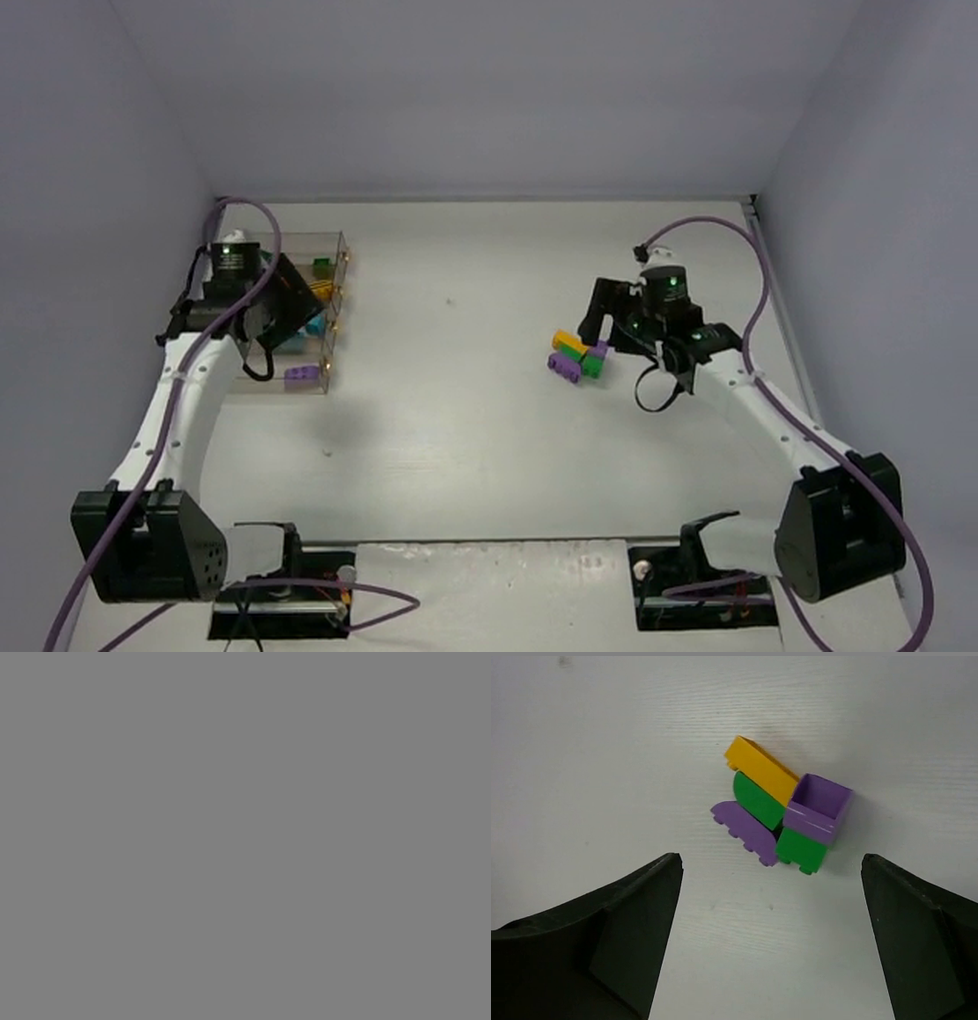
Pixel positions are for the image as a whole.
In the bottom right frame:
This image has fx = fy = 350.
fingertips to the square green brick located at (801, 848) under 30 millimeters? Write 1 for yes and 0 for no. 0
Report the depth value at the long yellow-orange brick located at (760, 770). 243 millimeters
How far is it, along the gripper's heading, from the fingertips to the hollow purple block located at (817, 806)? 57 millimeters
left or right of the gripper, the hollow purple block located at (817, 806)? right
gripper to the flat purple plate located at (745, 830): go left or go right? left
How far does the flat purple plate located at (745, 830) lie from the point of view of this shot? 250 millimeters
